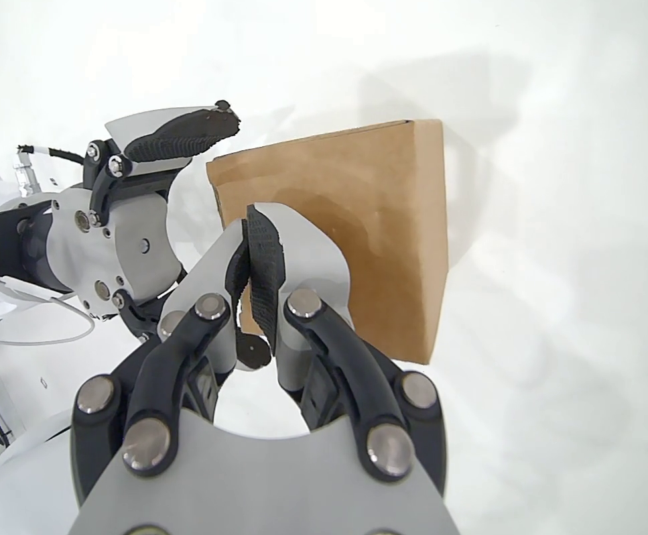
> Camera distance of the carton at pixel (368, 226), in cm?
Looks like 10.2 centimetres.
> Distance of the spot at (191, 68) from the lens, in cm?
19.8 centimetres.
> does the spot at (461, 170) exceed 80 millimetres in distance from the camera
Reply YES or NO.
YES
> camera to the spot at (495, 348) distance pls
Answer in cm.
It's roughly 19.0 centimetres from the lens.
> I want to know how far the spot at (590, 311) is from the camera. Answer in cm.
It's about 16.4 centimetres away.
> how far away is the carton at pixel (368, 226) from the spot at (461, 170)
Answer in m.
They're about 0.088 metres apart.
